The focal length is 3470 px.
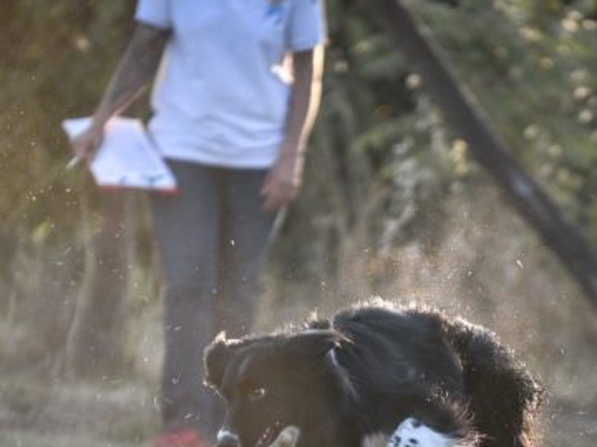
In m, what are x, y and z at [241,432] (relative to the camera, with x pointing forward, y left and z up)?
(10.88, 0.18, -0.66)

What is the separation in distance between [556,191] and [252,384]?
13.0m

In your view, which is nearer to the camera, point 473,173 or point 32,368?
point 32,368

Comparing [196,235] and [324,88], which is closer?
[196,235]

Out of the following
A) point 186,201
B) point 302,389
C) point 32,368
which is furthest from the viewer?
point 32,368

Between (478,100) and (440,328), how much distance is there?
40.9ft

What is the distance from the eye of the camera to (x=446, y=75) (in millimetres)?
18129

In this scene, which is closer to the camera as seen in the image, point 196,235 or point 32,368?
point 196,235

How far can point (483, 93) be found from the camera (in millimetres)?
24246

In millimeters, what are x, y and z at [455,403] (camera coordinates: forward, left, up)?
(11250, -508, -583)

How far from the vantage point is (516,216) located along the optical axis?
2114 centimetres

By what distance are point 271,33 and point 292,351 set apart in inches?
150

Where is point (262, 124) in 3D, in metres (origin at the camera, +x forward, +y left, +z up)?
(14.57, 0.15, 0.41)

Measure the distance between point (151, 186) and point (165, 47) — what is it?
0.78 meters

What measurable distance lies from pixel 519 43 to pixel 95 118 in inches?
379

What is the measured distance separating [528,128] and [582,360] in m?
3.56

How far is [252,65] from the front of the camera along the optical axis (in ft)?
47.5

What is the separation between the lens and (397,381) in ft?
36.3

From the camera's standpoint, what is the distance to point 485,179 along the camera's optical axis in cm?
2261

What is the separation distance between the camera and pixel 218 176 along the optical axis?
14719mm

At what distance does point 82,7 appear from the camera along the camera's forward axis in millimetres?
18051

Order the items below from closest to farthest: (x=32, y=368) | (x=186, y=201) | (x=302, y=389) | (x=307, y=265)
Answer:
1. (x=302, y=389)
2. (x=186, y=201)
3. (x=32, y=368)
4. (x=307, y=265)

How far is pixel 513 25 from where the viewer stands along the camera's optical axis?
24.3m
